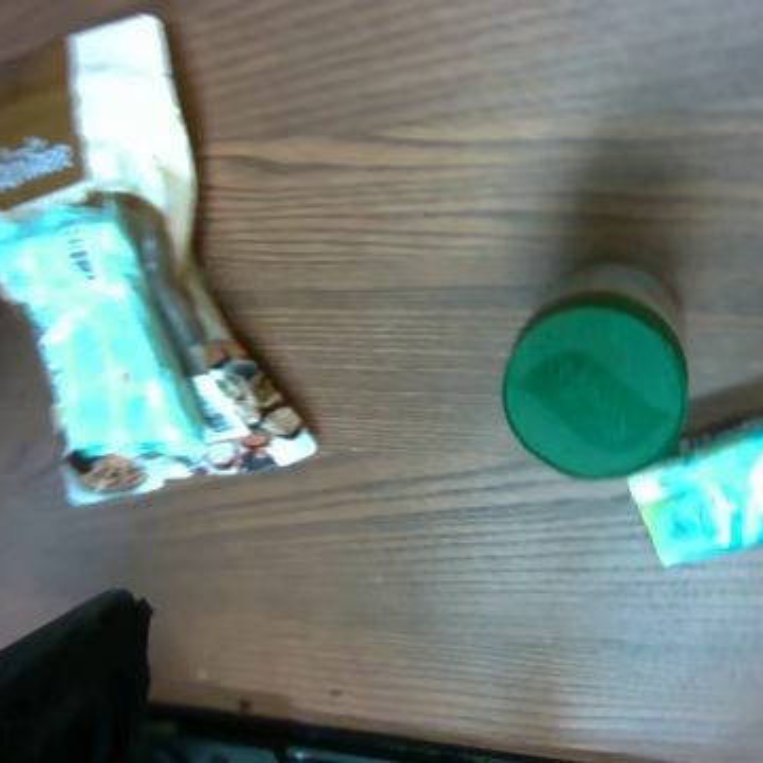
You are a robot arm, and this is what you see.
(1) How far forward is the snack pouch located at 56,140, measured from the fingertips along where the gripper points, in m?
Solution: 0.253 metres
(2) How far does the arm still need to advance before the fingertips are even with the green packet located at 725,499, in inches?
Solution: 7.2 inches
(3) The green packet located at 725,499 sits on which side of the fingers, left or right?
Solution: Right
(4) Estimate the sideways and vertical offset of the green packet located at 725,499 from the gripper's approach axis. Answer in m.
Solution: 0.105 metres right / 0.103 metres down
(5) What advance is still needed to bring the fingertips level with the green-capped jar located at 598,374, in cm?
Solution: 14.7 centimetres
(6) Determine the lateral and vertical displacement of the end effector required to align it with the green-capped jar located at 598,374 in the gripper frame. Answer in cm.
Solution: 3.8 centimetres right / 2.7 centimetres down
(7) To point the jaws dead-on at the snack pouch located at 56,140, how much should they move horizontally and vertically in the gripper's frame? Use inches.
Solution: 7.8 inches left / 1.6 inches up
